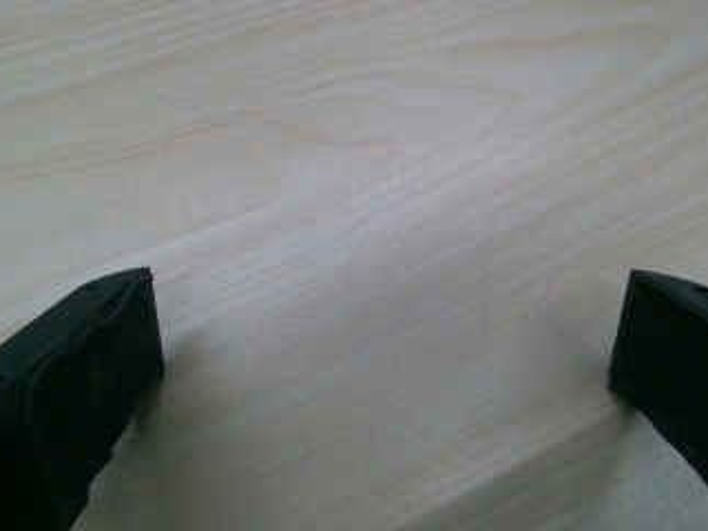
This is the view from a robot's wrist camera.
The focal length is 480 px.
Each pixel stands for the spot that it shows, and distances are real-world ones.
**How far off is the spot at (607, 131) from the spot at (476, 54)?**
0.044 metres.

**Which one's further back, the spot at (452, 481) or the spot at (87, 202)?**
The spot at (87, 202).

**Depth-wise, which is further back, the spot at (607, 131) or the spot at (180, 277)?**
The spot at (607, 131).

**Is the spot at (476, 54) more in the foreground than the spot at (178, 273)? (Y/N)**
N.

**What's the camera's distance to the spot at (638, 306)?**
0.081 metres.

